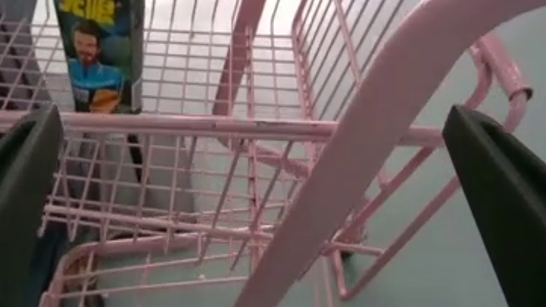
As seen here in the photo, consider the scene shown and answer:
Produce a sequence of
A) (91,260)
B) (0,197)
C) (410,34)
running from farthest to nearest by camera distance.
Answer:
(91,260) → (410,34) → (0,197)

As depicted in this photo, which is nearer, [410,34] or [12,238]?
[12,238]

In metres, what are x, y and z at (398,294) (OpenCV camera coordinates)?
(0.245, 0.282, 1.033)

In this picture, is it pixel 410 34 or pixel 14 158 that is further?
pixel 410 34

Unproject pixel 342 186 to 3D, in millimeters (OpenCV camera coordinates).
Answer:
(32, 16, 246)

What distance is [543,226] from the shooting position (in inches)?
3.60

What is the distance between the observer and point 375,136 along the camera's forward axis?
22.3cm

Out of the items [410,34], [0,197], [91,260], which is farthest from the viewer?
[91,260]

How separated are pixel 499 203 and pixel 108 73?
357 millimetres

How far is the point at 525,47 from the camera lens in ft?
5.225

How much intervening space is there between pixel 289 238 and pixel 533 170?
192mm

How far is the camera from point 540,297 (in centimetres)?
9.3

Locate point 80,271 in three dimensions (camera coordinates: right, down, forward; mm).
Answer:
(-368, 227, 910)

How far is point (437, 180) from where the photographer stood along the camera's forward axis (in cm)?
124.5

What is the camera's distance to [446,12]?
0.184 metres

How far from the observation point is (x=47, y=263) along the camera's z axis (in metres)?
0.838

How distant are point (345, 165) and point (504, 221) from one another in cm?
13.2

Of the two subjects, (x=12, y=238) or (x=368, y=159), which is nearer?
(x=12, y=238)

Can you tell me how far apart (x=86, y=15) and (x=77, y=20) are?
0.011 m

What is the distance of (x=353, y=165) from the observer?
23.5cm

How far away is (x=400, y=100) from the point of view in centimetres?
20.8

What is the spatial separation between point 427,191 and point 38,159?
3.929ft
